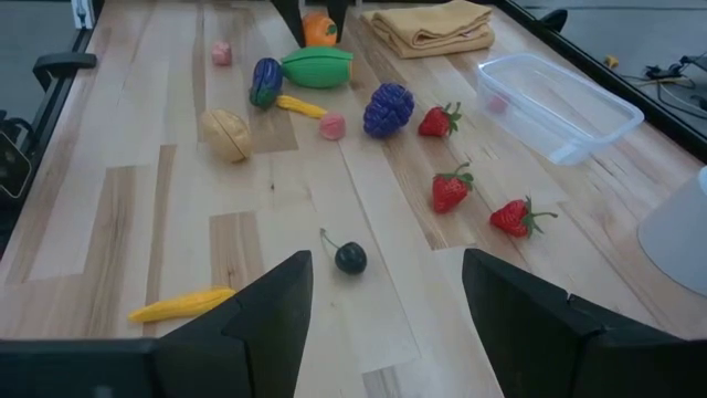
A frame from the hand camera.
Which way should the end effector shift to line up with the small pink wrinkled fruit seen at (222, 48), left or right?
left
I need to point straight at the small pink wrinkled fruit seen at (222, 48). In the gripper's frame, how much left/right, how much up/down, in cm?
18 centimetres to the left; 8 centimetres up
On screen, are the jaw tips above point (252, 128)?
no
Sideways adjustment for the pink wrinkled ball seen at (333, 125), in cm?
3 centimetres to the left
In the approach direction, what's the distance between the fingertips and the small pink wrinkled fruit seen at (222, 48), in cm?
40 centimetres
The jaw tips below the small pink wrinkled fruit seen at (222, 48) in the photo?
yes
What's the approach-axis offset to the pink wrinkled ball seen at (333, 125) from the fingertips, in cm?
29 centimetres
